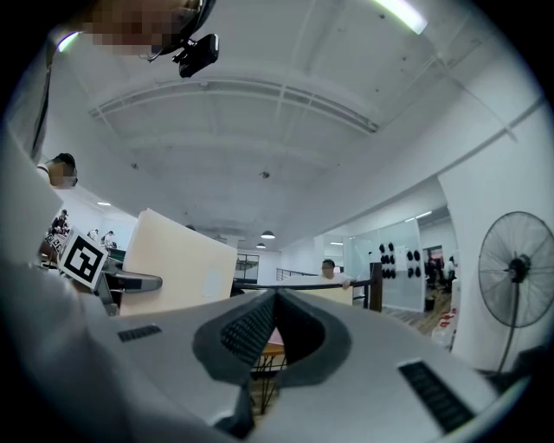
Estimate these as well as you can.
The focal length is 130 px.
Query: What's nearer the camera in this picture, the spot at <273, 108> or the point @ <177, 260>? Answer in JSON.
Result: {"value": "point @ <177, 260>"}
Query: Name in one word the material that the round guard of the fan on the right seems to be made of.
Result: Metal
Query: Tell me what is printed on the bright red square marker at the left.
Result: The marker is black and white, not red; it has a blocky pattern.
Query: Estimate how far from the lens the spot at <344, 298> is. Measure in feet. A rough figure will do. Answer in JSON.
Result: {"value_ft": 5}
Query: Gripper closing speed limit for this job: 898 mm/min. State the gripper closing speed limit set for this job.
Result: The gripper closing speed limit is 898 mm/min.
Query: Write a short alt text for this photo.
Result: A wide-angle view from a gripper shows a bright white room with a few people, a cream-coloured panel and a standing fan.
